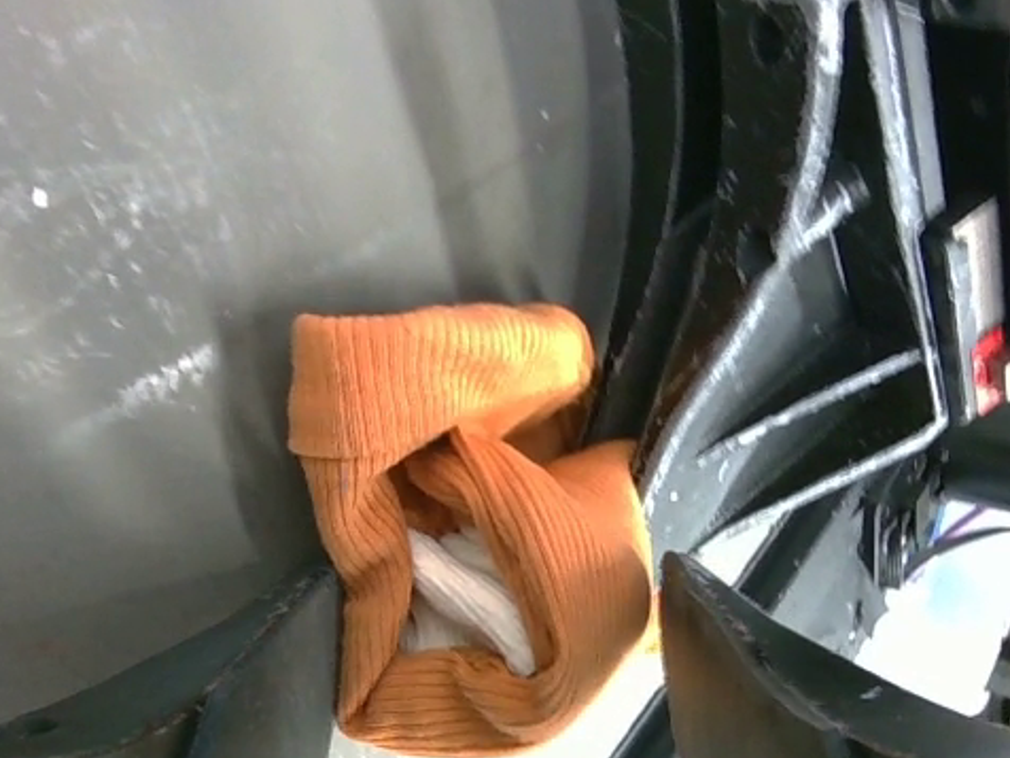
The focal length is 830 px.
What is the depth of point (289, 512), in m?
0.143
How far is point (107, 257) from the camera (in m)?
0.110
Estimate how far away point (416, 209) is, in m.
0.149
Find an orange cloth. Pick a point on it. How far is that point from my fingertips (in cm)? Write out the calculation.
Where the fingertips would meet: pixel (499, 575), depth ≈ 14.9 cm
Orange cloth: pixel (421, 408), depth ≈ 13.1 cm
Forward = object depth − fingertip depth = 13.1 − 14.9 = -1.8 cm
Right of the fingertips ≈ -1.3 cm
Down from the fingertips ≈ -2.9 cm
Distance = √(forward² + right² + down²) = √((-1.8)² + (-1.3)² + (-2.9)²) = 3.7 cm
